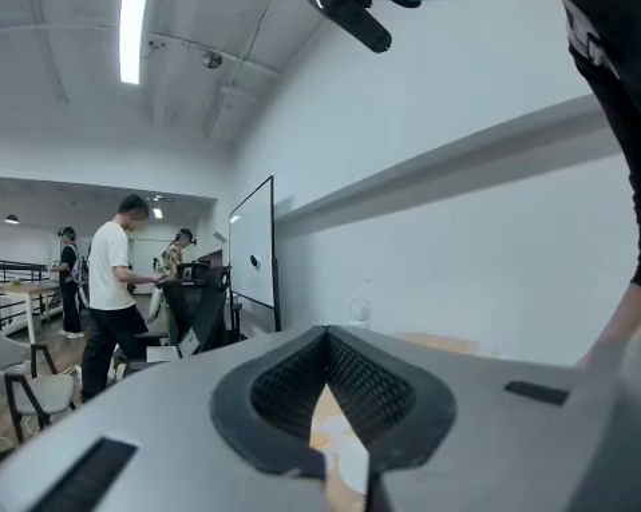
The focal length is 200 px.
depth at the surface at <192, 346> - 1159 mm.
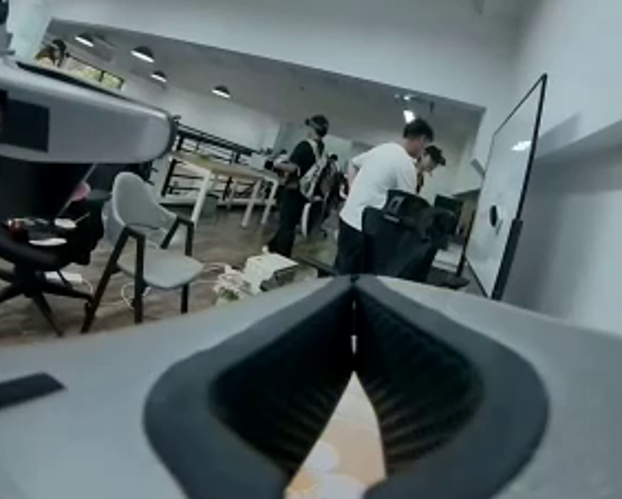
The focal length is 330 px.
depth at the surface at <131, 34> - 4546 mm.
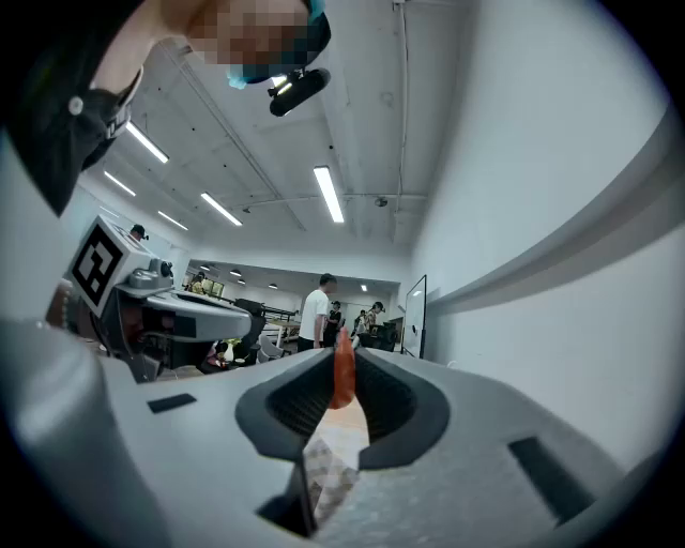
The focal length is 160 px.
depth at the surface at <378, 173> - 2326 mm.
